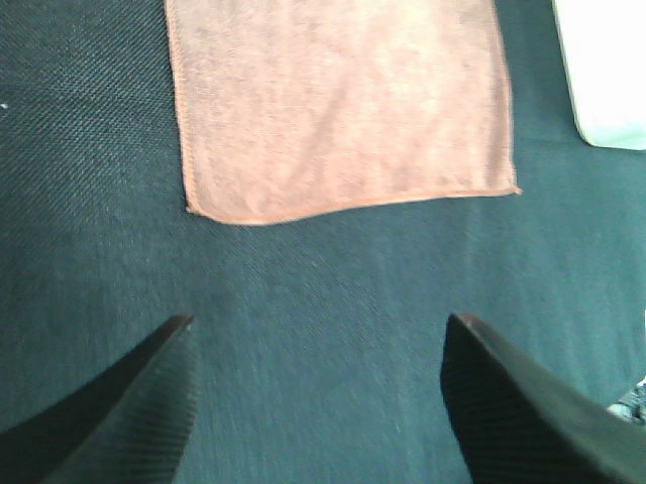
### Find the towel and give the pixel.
(338,100)

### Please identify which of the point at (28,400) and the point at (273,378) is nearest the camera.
the point at (28,400)

